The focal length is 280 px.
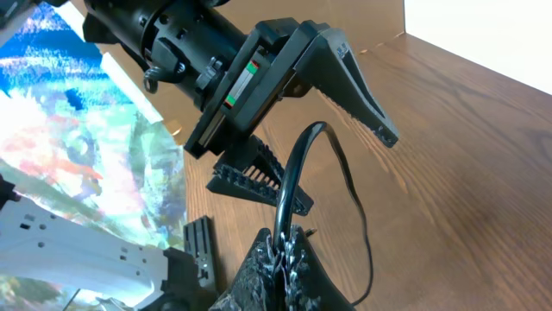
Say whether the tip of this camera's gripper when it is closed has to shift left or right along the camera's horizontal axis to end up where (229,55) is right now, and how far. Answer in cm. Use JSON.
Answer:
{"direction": "left", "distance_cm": 2.6}

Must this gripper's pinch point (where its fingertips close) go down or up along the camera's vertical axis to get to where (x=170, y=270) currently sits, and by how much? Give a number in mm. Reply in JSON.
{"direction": "down", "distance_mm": 126}

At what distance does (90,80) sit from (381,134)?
81.8 centimetres

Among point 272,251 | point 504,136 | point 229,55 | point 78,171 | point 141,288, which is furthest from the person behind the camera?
point 78,171

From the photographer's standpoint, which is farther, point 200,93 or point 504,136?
point 504,136

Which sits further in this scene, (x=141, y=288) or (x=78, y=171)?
(x=78, y=171)

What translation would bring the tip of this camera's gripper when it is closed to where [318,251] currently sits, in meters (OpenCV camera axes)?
(0.081, 0.139, 0.404)

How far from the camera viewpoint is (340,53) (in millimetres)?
158

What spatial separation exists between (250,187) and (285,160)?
483mm

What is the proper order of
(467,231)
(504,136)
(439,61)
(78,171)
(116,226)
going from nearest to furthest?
(467,231), (504,136), (439,61), (78,171), (116,226)

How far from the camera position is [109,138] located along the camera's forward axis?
851mm

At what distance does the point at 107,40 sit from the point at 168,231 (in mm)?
1081

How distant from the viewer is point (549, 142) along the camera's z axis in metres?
0.48

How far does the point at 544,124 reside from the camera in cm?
50.3

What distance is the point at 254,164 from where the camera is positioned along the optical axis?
0.23 metres

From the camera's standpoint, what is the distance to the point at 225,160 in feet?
0.69

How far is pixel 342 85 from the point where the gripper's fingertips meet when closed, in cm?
9.2

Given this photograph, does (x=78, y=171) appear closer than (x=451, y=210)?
No

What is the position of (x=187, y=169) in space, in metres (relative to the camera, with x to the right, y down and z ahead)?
(-0.248, 0.045, 0.809)

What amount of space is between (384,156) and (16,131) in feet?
3.15

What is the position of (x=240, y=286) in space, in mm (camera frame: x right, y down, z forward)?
(-8, 30, 64)

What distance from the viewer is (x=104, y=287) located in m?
0.32

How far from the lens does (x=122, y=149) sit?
886 mm

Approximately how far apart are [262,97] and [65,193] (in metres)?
1.05

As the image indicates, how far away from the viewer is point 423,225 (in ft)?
1.51

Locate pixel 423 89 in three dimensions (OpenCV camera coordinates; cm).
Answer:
(36.4, -15.7, 67.8)

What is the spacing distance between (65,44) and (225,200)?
54.3cm
